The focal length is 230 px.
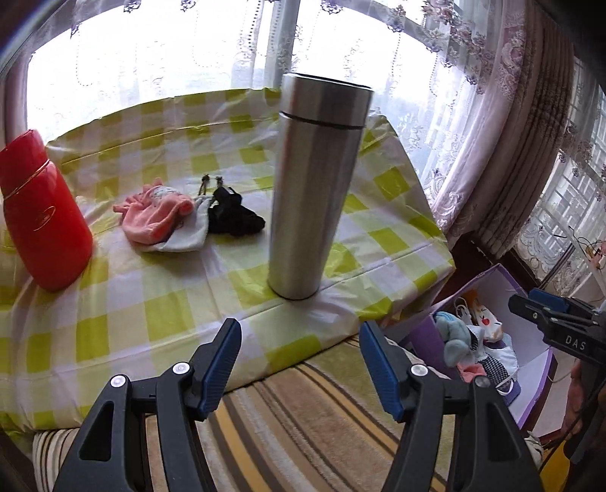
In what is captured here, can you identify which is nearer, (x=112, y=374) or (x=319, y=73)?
(x=112, y=374)

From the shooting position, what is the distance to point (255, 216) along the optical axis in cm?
32.1

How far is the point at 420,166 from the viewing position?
1025 millimetres

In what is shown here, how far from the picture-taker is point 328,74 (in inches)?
23.48

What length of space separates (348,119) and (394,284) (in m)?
0.234

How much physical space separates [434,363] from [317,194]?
24.7cm

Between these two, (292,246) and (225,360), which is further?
(292,246)

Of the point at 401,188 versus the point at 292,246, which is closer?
the point at 292,246

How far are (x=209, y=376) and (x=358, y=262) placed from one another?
276 mm

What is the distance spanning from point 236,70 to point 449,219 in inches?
47.71

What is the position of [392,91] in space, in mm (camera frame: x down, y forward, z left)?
(-649, 662, -359)

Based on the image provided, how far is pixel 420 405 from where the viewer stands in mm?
54

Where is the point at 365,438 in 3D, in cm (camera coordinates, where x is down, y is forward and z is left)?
(12.2, 12.2, -4.6)

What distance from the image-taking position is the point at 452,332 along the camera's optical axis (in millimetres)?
213

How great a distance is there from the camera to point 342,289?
28.2 centimetres

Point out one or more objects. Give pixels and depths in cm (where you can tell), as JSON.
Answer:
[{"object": "pink glove", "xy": [153, 217], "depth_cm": 28.8}, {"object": "striped cushion", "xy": [303, 415], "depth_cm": 14.8}, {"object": "checked table", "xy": [151, 302], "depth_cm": 23.2}, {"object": "tall steel flask", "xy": [316, 182], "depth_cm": 15.9}, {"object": "grey-white cloth", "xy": [188, 231], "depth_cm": 28.4}, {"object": "red bottle", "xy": [41, 211]}]

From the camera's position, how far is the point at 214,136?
0.470m

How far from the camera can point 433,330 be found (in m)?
0.247
